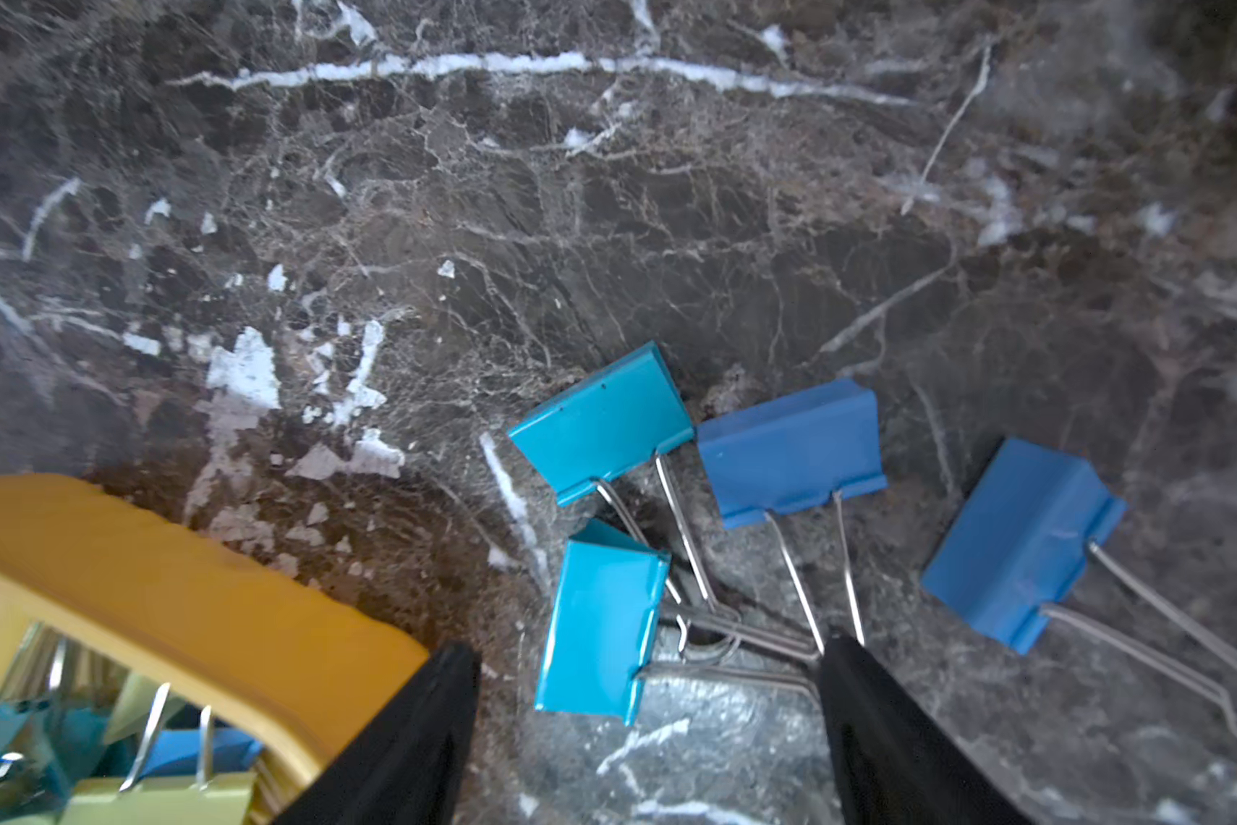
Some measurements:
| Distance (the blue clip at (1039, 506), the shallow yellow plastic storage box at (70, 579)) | 267mm |
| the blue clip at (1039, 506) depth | 131mm |
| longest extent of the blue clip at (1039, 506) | 50mm |
